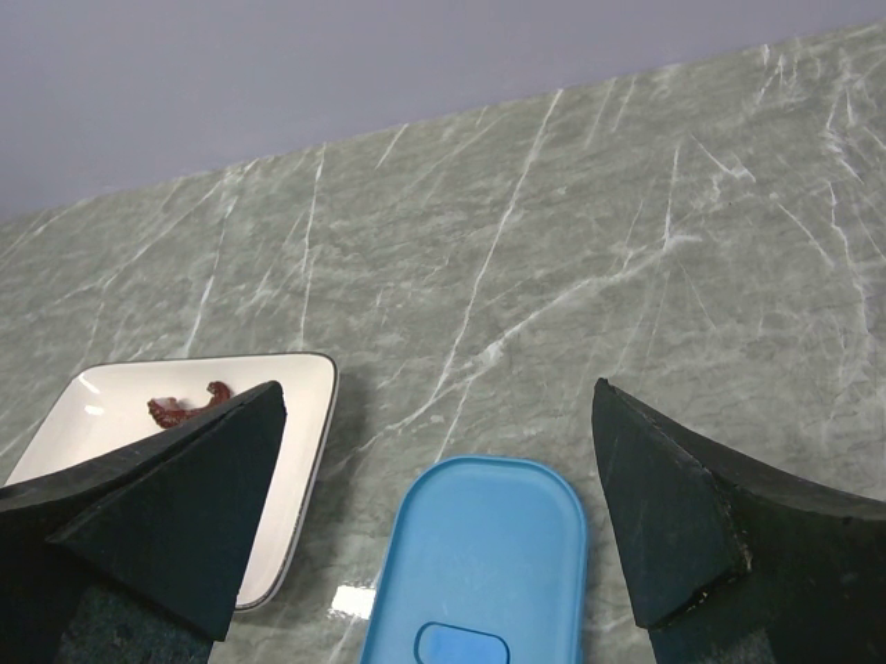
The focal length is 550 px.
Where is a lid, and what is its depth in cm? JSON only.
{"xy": [485, 555], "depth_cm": 27.2}
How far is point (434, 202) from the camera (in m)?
0.449
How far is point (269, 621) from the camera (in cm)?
29.6
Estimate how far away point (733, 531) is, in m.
0.072
